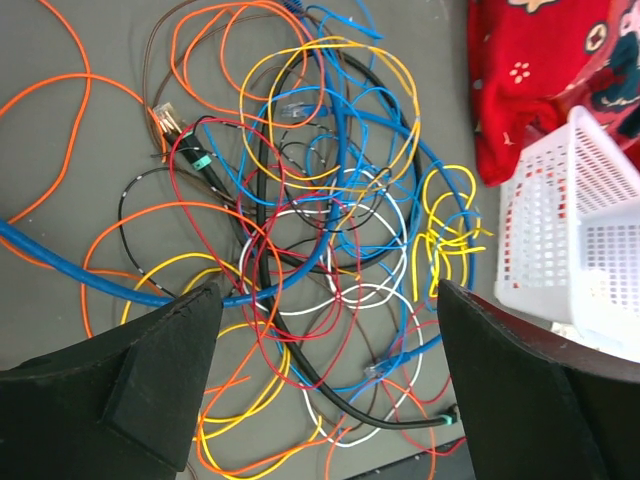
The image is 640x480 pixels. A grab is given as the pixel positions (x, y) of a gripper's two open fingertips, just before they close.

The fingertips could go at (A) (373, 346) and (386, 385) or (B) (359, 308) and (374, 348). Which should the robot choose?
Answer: A

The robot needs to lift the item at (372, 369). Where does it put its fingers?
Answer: [[373, 348], [386, 384]]

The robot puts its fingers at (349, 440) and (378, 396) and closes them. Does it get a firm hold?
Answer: Yes

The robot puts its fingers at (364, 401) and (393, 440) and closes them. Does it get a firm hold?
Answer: No

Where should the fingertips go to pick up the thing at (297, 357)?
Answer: [[356, 435], [366, 399]]

